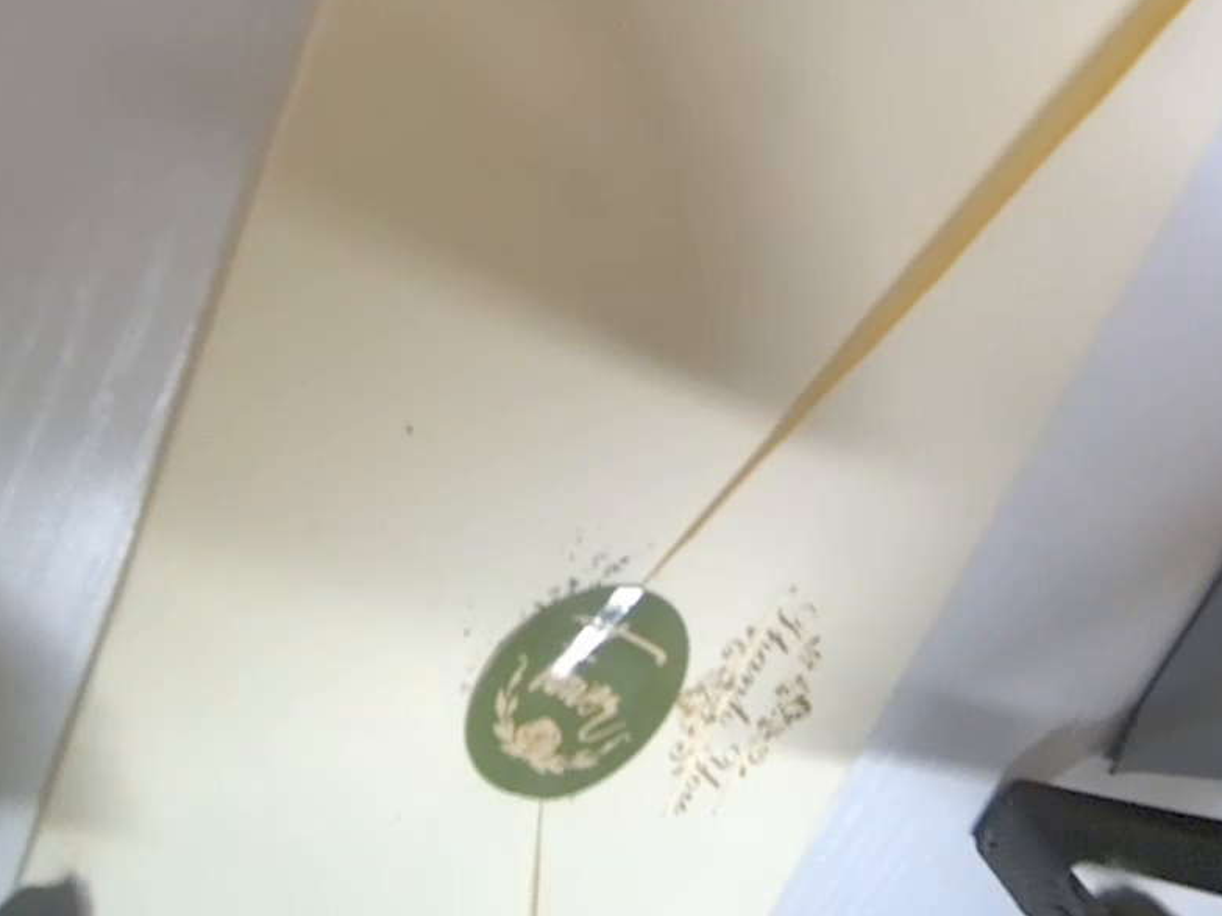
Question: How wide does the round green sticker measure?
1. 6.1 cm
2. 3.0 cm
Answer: 2. 3.0 cm

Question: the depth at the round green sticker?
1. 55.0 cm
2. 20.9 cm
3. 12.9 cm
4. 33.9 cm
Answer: 3. 12.9 cm

